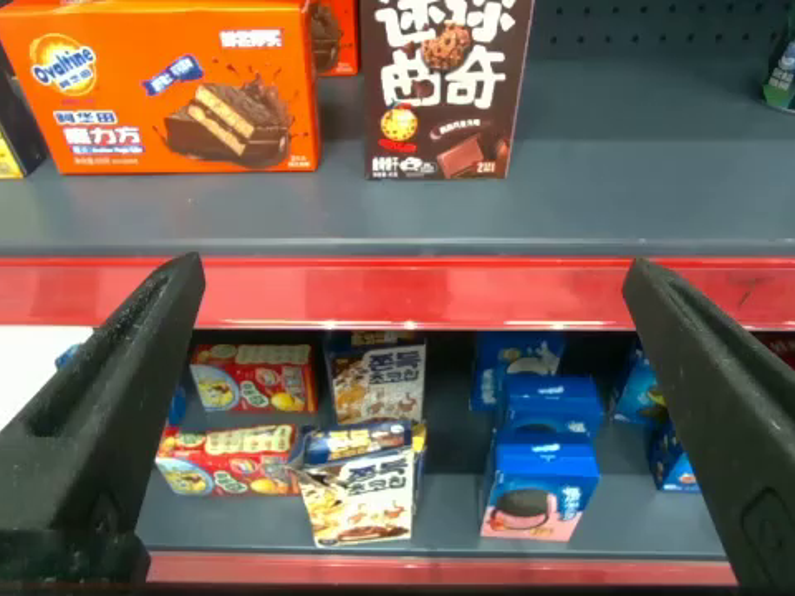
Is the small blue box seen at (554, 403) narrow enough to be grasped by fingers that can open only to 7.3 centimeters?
Yes.
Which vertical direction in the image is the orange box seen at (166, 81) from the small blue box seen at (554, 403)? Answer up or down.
Up.
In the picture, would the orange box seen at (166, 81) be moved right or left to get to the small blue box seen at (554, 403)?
Right.
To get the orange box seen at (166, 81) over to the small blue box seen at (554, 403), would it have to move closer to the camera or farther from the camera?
Farther.
